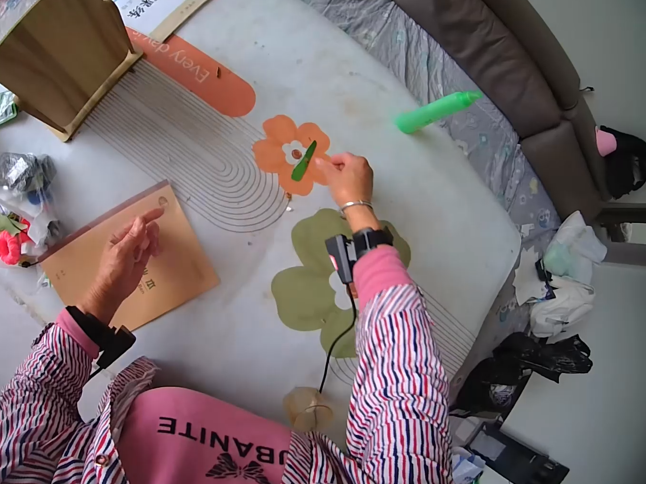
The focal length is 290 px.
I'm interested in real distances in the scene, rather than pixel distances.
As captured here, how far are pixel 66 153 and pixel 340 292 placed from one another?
0.537m

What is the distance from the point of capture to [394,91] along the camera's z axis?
0.538m

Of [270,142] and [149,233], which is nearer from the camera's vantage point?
[149,233]

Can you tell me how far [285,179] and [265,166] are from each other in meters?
0.040

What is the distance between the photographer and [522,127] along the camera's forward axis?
1.151m

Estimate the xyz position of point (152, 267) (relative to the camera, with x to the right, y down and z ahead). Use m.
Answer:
(-0.261, 0.042, 0.396)

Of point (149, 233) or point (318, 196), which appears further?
point (318, 196)

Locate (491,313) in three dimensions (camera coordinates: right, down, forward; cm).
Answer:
(79.7, 33.7, 118.0)

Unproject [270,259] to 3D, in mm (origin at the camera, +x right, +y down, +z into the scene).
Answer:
(-86, 29, 474)

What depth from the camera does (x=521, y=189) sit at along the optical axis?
1221mm

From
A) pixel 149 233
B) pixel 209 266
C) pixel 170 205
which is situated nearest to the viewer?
pixel 149 233

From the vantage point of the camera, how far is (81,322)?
10.55 inches

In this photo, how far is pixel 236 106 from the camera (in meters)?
0.427

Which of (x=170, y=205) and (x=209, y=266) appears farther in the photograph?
(x=209, y=266)

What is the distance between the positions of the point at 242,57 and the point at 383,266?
0.415 m

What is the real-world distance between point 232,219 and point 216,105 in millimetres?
193

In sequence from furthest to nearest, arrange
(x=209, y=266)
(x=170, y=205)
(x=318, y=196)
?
(x=318, y=196), (x=209, y=266), (x=170, y=205)

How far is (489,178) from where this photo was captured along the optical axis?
109.5 cm

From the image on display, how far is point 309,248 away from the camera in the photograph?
0.502 meters

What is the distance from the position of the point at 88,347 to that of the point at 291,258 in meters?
0.342

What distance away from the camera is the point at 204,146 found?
41.7cm

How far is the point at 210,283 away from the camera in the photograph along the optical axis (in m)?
0.444

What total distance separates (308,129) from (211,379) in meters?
0.468
